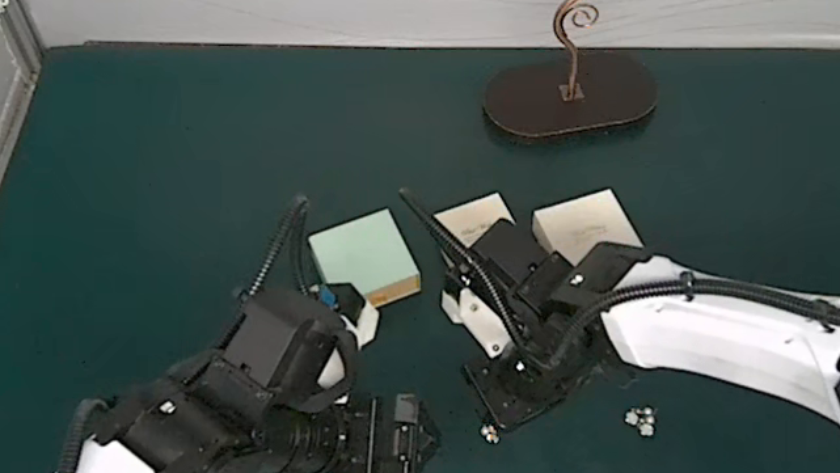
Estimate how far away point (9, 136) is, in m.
1.183
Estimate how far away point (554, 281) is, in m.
0.733
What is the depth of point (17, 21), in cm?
119.7
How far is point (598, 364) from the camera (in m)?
0.665
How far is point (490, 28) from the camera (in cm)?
126.9
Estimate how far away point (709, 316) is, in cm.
59.3
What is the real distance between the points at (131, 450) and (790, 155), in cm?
85.9
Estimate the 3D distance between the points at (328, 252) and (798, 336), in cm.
56.7
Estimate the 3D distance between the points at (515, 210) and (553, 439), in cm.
24.5
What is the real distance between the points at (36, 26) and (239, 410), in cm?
80.9
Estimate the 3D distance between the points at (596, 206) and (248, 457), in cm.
54.2
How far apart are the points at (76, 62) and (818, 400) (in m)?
1.019
